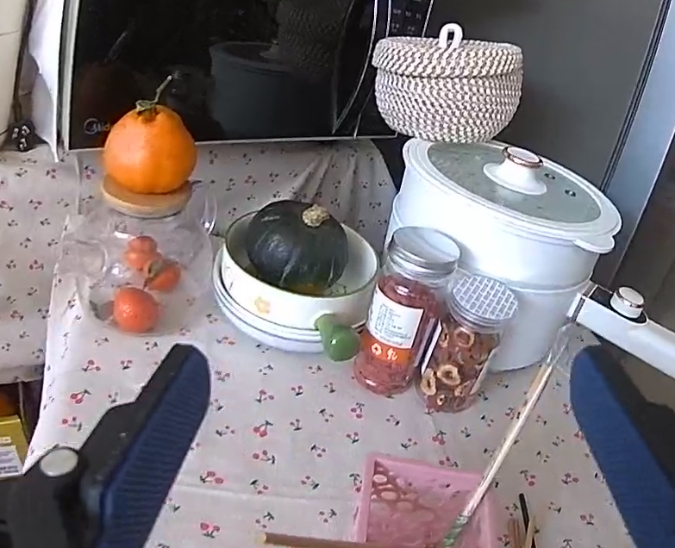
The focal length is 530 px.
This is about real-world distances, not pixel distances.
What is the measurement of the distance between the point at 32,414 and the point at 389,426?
46.8cm

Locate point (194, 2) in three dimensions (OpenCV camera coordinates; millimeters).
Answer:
(-147, -262, 459)

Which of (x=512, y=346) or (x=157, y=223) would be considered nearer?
(x=157, y=223)

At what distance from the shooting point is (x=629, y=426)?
0.084 metres

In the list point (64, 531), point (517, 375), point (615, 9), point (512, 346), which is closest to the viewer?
point (64, 531)

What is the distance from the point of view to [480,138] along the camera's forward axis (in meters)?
0.531

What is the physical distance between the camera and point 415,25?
2.031ft

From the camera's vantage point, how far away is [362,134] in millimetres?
682

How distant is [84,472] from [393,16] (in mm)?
631

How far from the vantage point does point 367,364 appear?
467mm

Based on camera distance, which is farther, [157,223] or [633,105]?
[633,105]

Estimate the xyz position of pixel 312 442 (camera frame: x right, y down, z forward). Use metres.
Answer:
(-0.022, 0.136, 0.412)

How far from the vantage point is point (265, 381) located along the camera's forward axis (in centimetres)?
45.7

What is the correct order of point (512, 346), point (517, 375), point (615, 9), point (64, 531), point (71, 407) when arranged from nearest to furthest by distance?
point (64, 531)
point (71, 407)
point (512, 346)
point (517, 375)
point (615, 9)

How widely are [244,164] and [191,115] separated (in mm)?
124

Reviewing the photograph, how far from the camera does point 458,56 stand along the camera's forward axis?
1.538 feet

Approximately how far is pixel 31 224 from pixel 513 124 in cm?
68.5

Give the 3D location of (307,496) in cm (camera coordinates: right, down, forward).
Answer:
(-2.5, 16.5, 36.8)

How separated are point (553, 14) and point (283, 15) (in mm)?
411

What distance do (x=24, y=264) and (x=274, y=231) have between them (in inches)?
12.17

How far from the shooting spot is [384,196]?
0.800 metres

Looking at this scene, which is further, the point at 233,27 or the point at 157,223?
the point at 233,27

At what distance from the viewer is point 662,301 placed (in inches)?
44.07
